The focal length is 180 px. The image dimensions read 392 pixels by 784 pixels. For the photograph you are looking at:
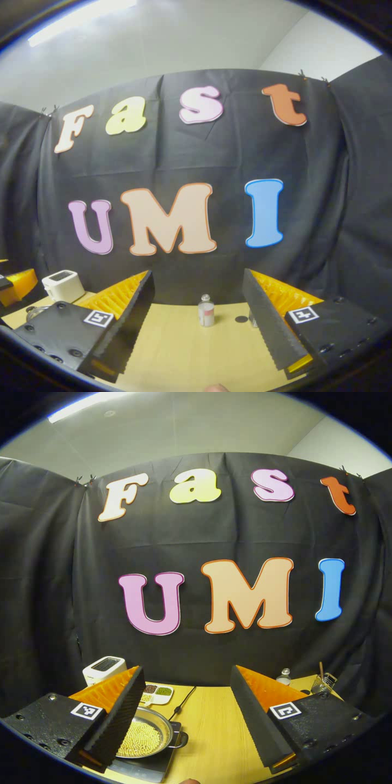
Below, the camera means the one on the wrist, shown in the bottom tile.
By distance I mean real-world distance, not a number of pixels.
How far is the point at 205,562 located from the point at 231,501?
30.9 centimetres

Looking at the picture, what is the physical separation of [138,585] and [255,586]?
463 millimetres

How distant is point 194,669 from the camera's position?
2.194 feet

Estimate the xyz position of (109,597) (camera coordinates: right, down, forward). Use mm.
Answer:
(-397, 49, 736)

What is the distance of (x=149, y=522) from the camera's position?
2.244ft

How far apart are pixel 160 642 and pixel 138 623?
13.3cm

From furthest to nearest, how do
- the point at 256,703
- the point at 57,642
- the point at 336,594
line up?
the point at 57,642
the point at 336,594
the point at 256,703

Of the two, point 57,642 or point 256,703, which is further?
point 57,642

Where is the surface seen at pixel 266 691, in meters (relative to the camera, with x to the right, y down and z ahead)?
(0.050, 0.082, 0.095)

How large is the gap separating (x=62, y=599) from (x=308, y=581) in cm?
117.5

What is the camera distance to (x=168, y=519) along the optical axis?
2.179ft

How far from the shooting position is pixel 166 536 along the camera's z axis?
2.181 ft

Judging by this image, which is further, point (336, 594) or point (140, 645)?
point (140, 645)

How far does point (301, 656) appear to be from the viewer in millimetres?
598

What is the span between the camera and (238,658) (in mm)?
635

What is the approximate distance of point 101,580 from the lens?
74.5cm

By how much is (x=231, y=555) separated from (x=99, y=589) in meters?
0.62

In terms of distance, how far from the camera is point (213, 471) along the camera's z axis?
0.63m

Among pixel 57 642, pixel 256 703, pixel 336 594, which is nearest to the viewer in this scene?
pixel 256 703

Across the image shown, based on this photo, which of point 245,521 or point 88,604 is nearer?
point 245,521

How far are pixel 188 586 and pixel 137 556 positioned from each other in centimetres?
26.7

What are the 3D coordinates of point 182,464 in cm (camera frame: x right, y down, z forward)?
(-5.9, -70.0, 66.4)

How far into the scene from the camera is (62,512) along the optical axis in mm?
700
